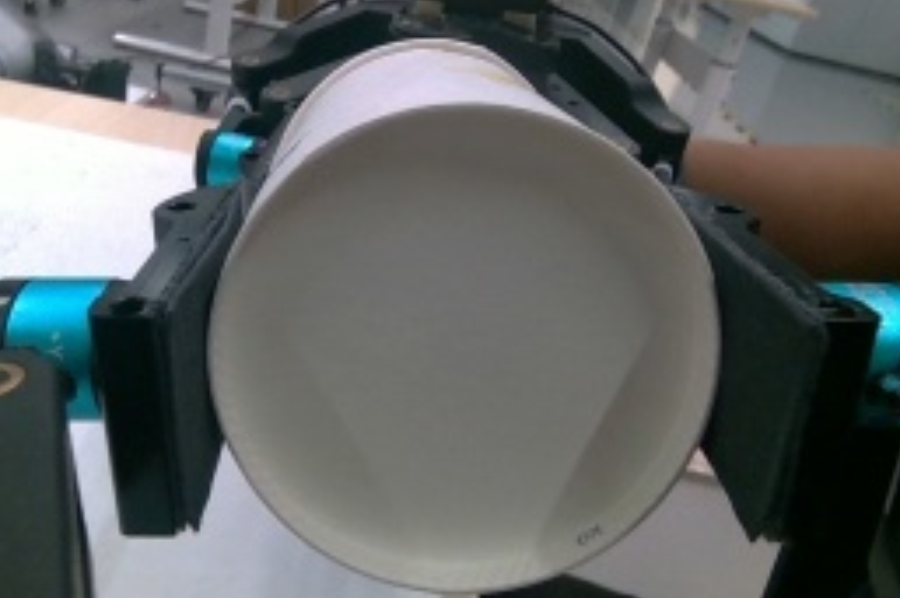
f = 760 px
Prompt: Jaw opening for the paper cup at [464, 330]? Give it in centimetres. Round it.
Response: 6 cm

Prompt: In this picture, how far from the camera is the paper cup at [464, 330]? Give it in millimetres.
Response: 83 mm

